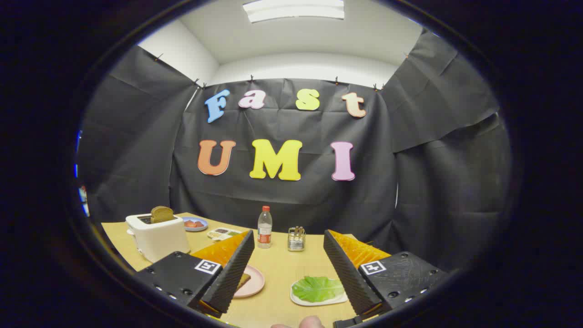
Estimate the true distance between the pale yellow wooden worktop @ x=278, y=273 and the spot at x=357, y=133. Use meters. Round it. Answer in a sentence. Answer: distance from the pale yellow wooden worktop @ x=278, y=273 to the spot at x=357, y=133 is roughly 1.09 meters
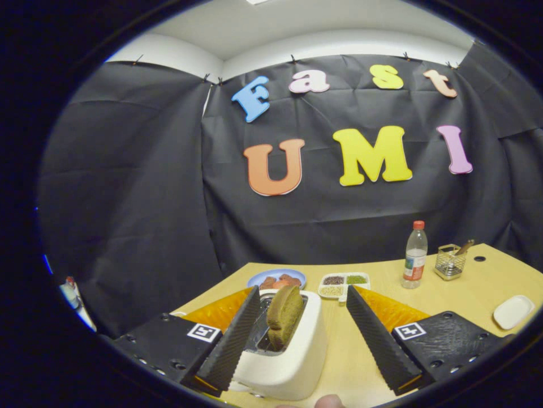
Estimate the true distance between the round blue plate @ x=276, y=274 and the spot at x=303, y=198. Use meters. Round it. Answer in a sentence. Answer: distance from the round blue plate @ x=276, y=274 to the spot at x=303, y=198 is roughly 0.42 meters
